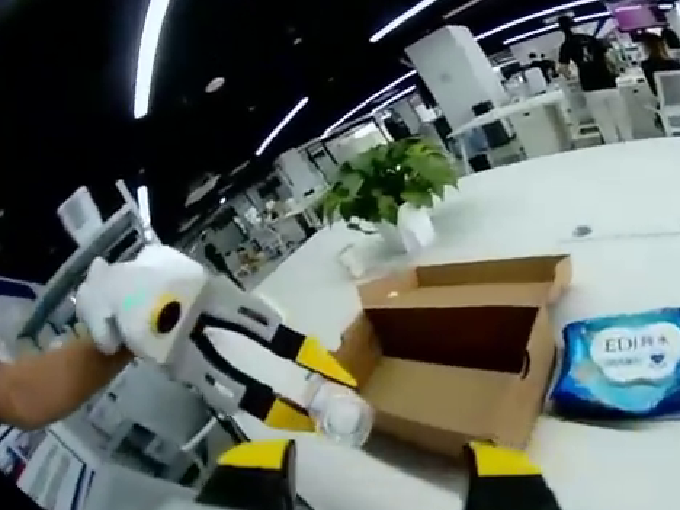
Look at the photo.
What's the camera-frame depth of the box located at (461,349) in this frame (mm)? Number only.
371
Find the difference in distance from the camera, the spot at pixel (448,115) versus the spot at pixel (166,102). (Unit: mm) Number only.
2357
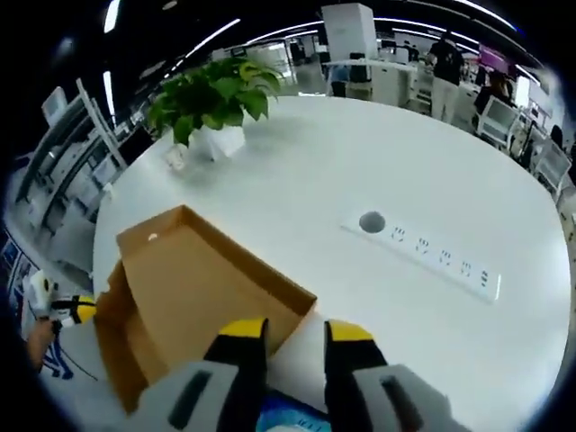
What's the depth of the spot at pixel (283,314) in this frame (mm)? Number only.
210
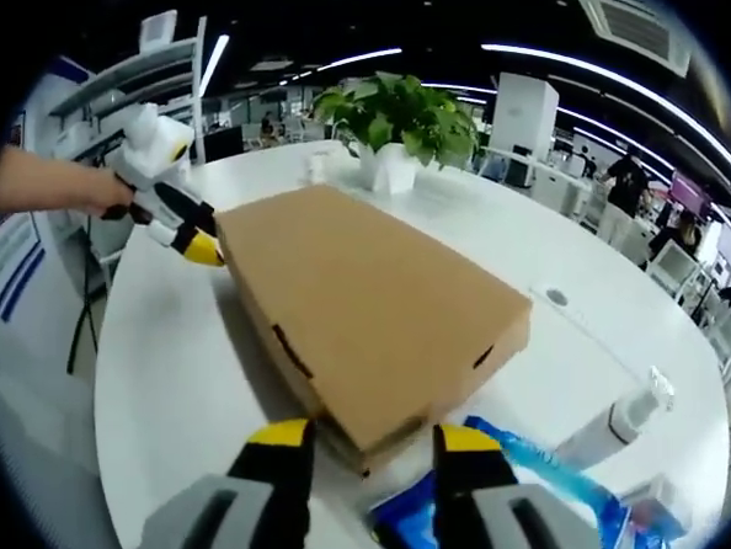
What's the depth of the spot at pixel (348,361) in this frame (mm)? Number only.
113
